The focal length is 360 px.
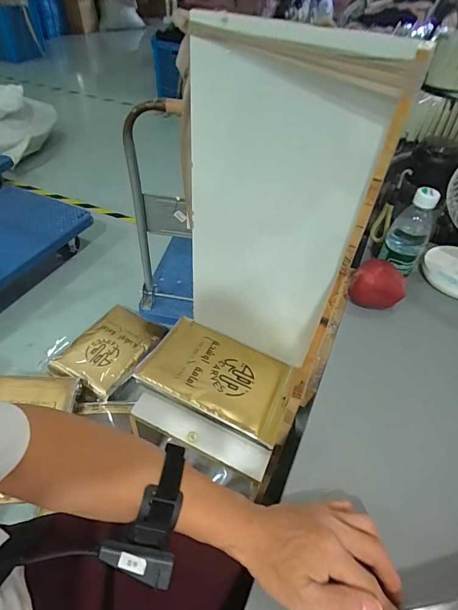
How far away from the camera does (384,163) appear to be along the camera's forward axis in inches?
20.22

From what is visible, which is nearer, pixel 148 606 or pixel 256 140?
pixel 148 606

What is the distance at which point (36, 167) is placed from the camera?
2.027m

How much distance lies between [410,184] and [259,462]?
2.055 ft

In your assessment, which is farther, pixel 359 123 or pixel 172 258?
pixel 172 258

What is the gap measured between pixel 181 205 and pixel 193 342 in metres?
0.388

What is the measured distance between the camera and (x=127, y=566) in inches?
12.51

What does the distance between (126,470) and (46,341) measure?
1283 mm

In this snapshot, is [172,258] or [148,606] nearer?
[148,606]

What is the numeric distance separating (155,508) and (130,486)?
0.096 feet

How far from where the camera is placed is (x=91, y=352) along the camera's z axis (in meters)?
1.240

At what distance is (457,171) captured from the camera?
1.813 feet

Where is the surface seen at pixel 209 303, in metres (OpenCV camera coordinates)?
(-0.055, -0.004, 1.043)

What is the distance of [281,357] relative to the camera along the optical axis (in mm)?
993

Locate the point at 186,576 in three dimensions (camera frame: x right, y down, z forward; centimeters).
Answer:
(-5.1, 32.9, 43.7)

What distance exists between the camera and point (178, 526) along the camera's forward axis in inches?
12.70

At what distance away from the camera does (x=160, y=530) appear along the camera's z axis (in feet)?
1.079

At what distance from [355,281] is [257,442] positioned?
0.436 meters

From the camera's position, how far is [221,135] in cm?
79.2

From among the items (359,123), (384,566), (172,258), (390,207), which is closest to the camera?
(384,566)

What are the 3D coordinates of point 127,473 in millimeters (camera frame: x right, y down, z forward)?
(-91, 151, 324)

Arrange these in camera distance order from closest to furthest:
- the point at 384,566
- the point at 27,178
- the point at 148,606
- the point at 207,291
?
the point at 384,566
the point at 148,606
the point at 207,291
the point at 27,178

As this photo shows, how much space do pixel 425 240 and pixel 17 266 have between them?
4.741ft
